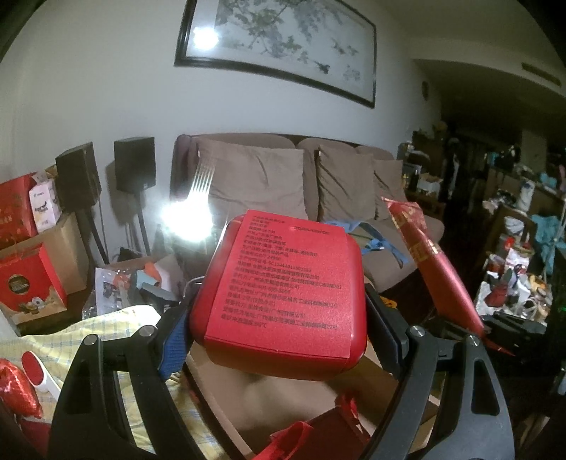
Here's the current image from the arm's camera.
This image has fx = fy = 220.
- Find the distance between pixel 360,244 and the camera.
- Roughly 3.5 feet.
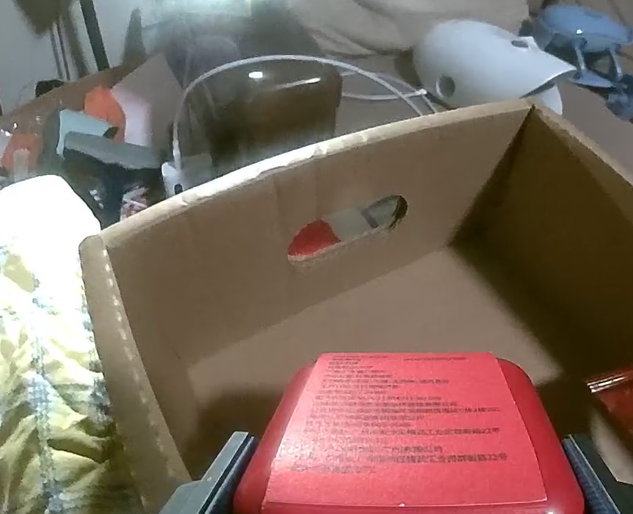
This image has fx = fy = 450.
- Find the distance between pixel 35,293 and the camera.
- Roughly 0.6 feet.
